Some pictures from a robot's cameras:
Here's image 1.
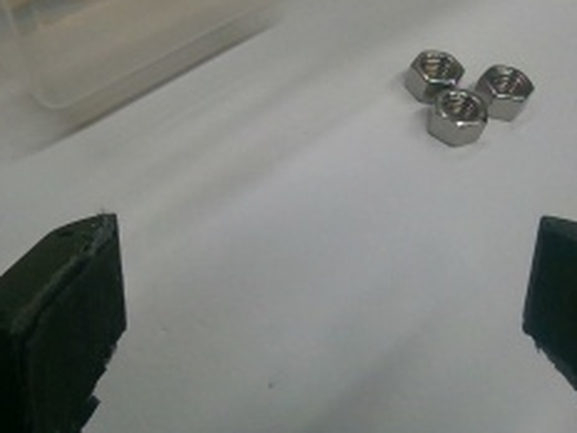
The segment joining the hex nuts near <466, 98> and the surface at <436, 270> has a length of 3.1 inches.
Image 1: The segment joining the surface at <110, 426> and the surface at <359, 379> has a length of 2.9 inches.
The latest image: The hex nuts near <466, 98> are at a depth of 8.9 inches.
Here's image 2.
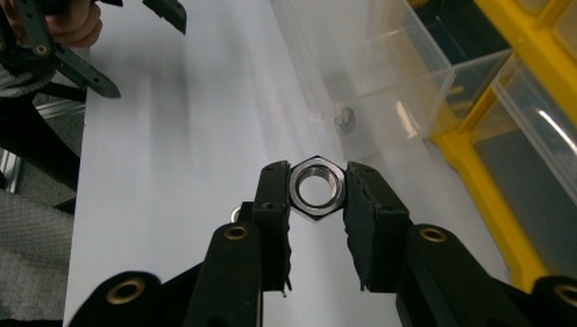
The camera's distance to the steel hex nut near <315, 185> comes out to 9.9 inches.
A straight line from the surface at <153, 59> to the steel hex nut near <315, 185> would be 9.7 inches long.
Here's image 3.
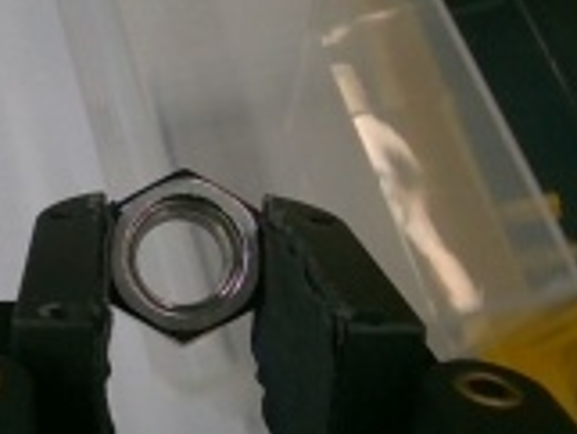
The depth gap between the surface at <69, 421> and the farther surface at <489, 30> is 7.7 inches.
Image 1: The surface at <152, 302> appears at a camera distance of 6.9 inches.
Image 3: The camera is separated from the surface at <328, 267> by 3.6 inches.
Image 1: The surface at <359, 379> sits 6.6 inches from the camera.
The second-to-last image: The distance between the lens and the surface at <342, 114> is 6.7 inches.
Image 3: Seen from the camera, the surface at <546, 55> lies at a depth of 10.6 inches.
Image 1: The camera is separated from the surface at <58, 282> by 2.8 inches.
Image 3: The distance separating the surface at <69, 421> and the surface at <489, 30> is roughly 9.0 inches.
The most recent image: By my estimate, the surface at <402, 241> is 10.5 inches from the camera.
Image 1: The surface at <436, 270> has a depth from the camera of 7.5 inches.
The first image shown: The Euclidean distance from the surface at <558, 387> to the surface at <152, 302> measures 5.2 inches.
